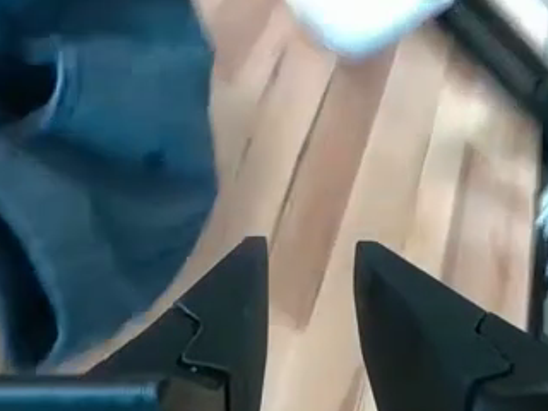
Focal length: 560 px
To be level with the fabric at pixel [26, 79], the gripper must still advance 11.8 centimeters.
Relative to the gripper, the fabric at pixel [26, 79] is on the left.
